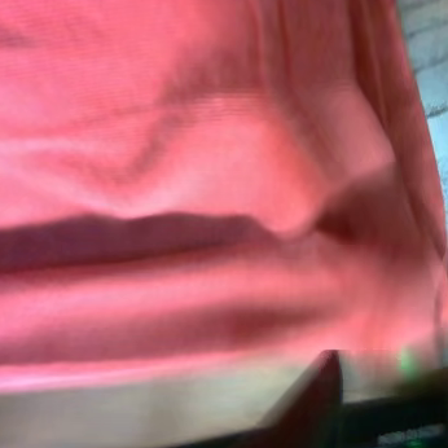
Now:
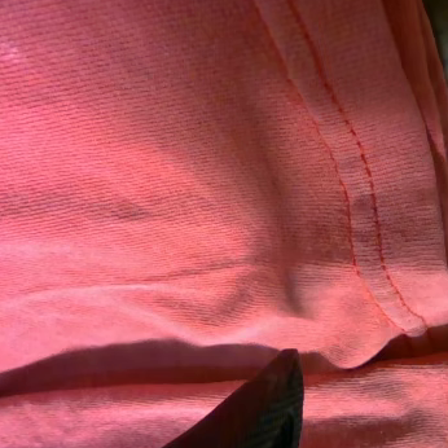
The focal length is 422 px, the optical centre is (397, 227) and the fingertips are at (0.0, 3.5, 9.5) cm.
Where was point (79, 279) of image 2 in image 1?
out of view
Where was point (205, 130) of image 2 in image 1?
out of view
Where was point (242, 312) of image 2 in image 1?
[157, 167]
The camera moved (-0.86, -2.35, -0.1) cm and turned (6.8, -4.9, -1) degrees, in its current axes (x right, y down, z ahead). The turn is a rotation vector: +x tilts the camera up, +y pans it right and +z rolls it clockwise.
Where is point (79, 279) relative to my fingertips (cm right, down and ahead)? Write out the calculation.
In image 1: out of view, so can't triangulate
Estimated depth ≈ 10.4 cm
Right of the camera = (x − centre x) × depth ÷ focal length = (79 − 397) × 10.4 ÷ 422 = -7.8 cm
Down from the camera = (y − centre y) × depth ÷ focal length = (279 − 227) × 10.4 ÷ 422 = 1.3 cm
From the fingertips = (right, down, depth) − fingertips = (-7.8, 1.3, 10.4) − (0.0, 3.5, 9.5) = (-7.8, -2.2, 0.9) cm
Would the fingertips close on that exact spot? no
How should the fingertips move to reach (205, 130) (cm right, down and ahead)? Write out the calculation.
In image 1: out of view, so can't triangulate
Estimated depth ≈ 7.9 cm
Right of the camera = (x − centre x) × depth ÷ focal length = (205 − 397) × 7.9 ÷ 422 = -3.6 cm
Down from the camera = (y − centre y) × depth ÷ focal length = (130 − 227) × 7.9 ÷ 422 = -1.8 cm
From the fingertips = (right, down, depth) − fingertips = (-3.6, -1.8, 7.9) − (0.0, 3.5, 9.5) = (-3.6, -5.3, -1.6) cm
Would the fingertips close on that exact spot? no
